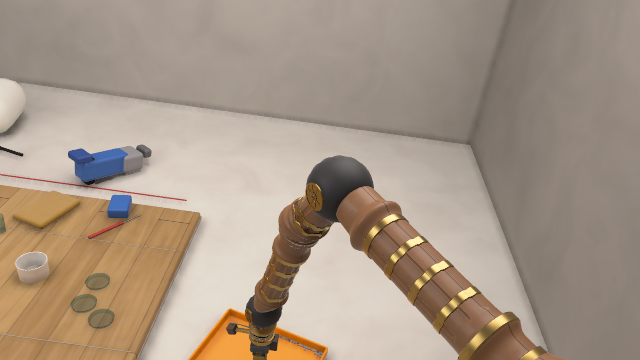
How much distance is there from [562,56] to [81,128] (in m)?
2.667

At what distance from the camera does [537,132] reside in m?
2.541

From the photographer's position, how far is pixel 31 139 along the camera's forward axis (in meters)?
3.041

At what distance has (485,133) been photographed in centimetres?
336.0

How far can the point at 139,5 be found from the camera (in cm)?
333.6

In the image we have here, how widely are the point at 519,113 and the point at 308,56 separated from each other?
4.455 ft

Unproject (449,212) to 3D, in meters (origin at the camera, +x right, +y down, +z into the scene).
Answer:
(0.707, 0.177, 2.914)

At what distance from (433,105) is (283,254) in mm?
2598

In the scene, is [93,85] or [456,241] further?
[93,85]

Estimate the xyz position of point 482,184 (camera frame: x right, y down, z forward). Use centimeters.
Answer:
(98.2, 2.7, 322.3)

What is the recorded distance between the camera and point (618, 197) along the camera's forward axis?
178.5cm

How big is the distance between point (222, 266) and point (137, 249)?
0.367 meters

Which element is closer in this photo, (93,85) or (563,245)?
(563,245)

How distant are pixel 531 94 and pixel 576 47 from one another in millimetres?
450

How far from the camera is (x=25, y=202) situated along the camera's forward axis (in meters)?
2.462

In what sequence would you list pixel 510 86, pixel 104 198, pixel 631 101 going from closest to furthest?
pixel 631 101, pixel 104 198, pixel 510 86

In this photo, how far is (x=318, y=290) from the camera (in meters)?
2.270

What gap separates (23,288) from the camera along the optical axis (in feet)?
6.613

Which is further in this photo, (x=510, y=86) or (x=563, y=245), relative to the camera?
(x=510, y=86)

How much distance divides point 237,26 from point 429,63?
1239mm

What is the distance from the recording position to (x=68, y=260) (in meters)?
2.172

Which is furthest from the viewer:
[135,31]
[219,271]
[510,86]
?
[135,31]

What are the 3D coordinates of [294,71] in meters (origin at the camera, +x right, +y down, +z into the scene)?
(-0.167, -0.709, 3.488)
